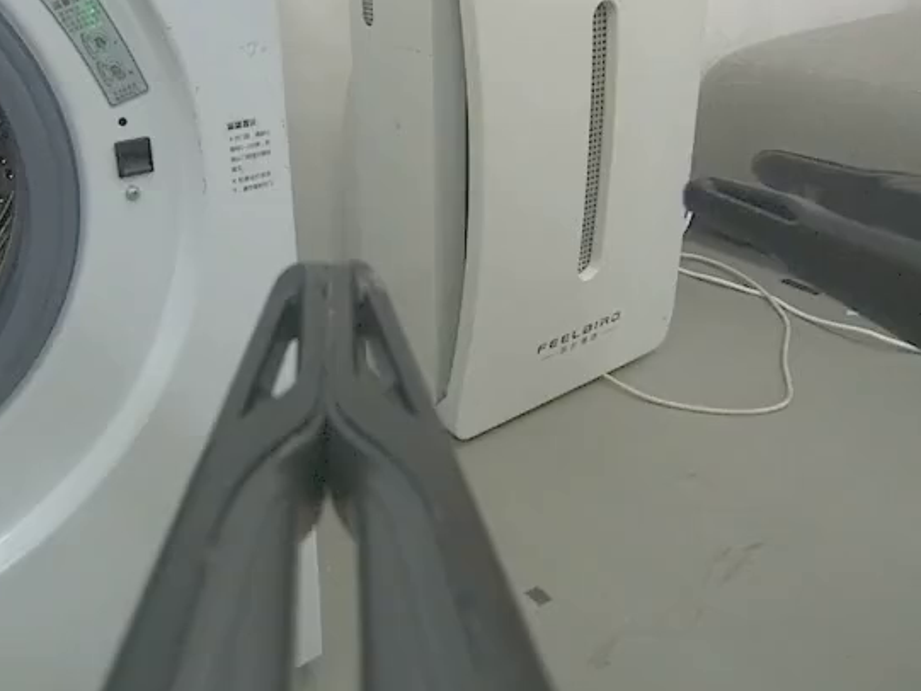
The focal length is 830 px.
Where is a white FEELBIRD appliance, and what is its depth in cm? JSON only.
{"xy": [532, 106], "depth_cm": 85.6}
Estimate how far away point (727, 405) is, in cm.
104.2
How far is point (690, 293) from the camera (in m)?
1.317
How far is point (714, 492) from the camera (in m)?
0.905
